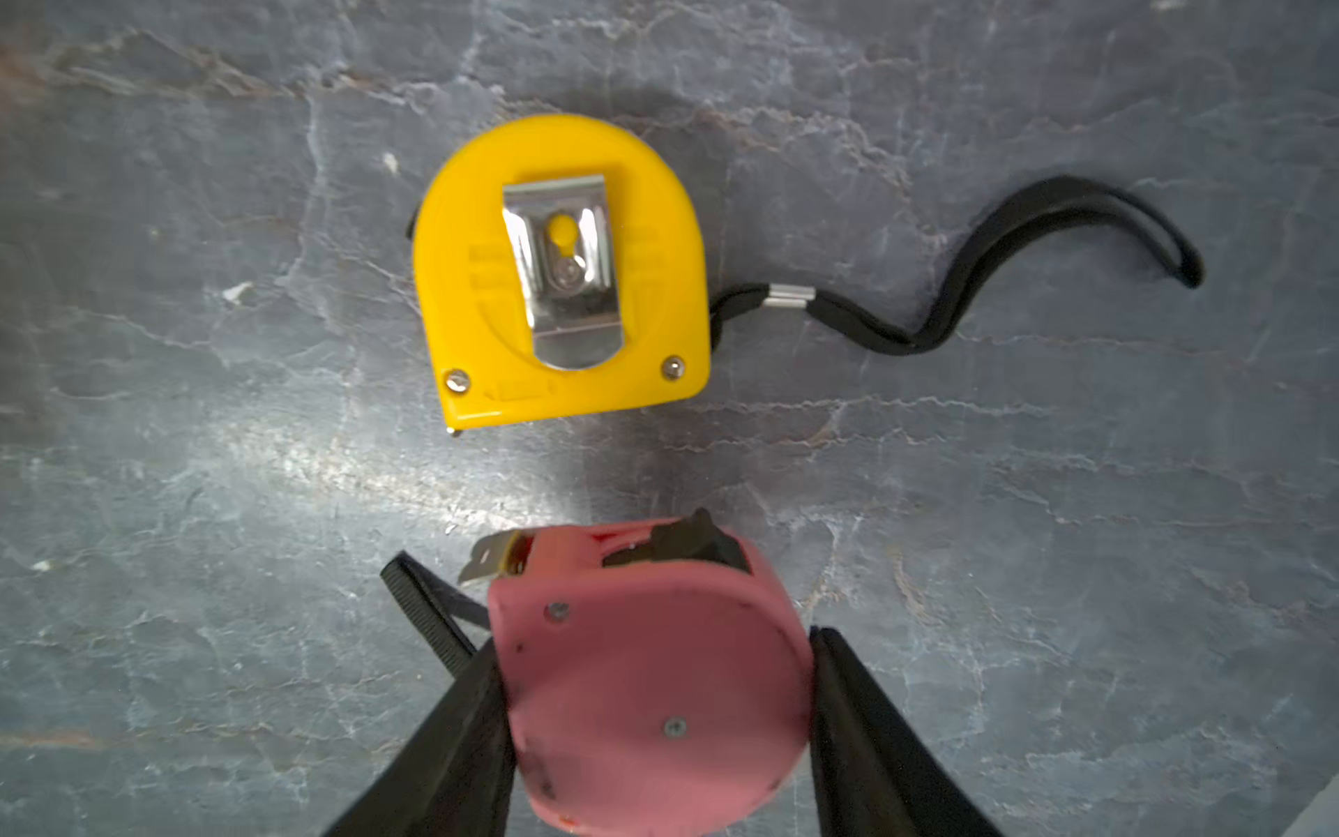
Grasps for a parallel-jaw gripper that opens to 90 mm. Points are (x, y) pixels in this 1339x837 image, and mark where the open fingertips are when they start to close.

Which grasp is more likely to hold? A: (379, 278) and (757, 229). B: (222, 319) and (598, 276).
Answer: A

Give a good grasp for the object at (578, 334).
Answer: [[396, 295], [745, 252]]

